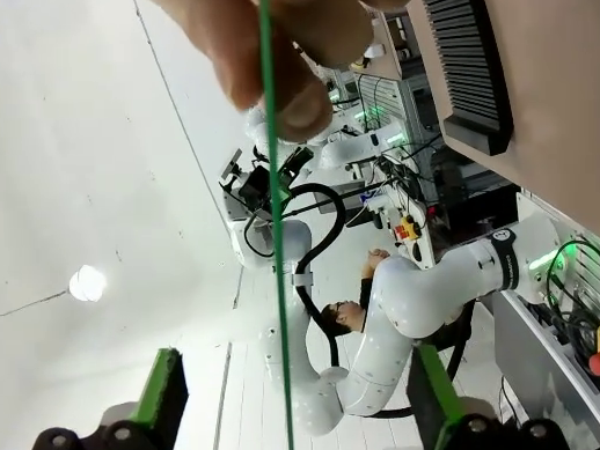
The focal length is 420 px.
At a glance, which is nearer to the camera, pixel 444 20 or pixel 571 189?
pixel 571 189

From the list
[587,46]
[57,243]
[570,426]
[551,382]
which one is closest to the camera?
[587,46]

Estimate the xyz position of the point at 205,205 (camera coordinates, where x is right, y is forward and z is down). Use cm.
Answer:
(-120.1, 521.2, -25.5)

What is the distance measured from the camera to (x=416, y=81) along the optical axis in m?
1.669

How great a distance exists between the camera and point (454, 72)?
64.0 centimetres

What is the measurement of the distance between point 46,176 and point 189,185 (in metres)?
1.927

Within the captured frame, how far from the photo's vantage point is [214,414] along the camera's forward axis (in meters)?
3.397

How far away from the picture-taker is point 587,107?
36.2cm

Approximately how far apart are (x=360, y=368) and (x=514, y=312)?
17.96 inches

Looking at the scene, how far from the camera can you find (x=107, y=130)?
457.3cm

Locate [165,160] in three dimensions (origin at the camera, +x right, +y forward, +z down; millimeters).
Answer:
(-1641, 4864, -801)

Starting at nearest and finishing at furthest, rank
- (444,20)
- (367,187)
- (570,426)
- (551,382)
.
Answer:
(444,20) < (570,426) < (551,382) < (367,187)

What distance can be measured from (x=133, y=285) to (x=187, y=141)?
2.247m

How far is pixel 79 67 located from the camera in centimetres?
419.0

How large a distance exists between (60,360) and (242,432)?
301.1 centimetres

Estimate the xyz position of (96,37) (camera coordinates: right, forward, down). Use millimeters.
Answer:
(-2320, 4073, -2193)

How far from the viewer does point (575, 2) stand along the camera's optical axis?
0.307 meters

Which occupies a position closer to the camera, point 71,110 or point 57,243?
point 71,110

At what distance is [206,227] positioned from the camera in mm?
5345

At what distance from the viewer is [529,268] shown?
29.49 inches

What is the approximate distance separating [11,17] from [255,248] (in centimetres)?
516.2

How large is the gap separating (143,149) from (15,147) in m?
1.783

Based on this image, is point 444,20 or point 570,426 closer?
point 444,20
